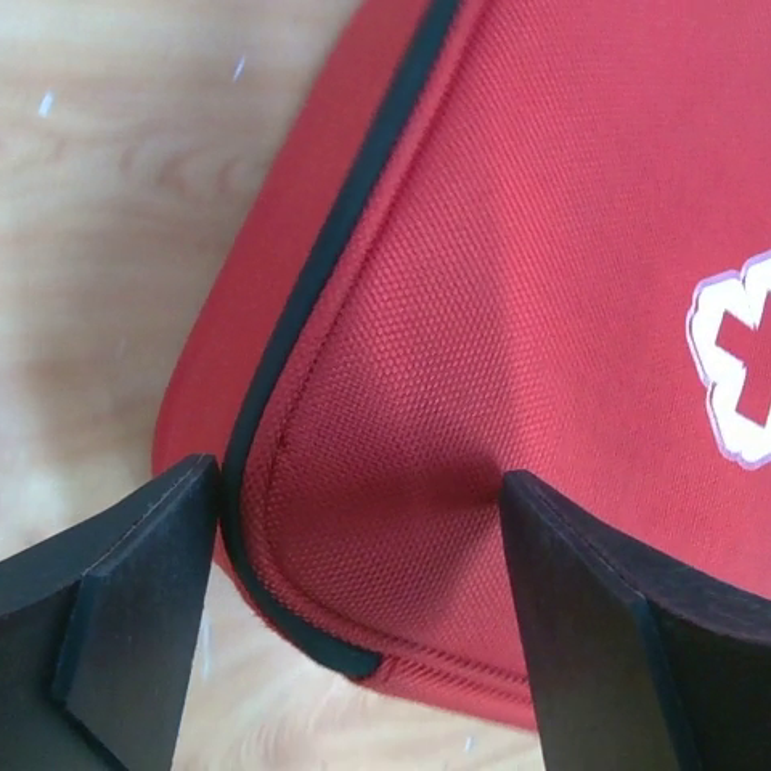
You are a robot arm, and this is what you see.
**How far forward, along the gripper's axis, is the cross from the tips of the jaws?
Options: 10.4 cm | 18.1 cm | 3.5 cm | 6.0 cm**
6.0 cm

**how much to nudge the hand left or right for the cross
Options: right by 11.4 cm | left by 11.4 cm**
right by 11.4 cm

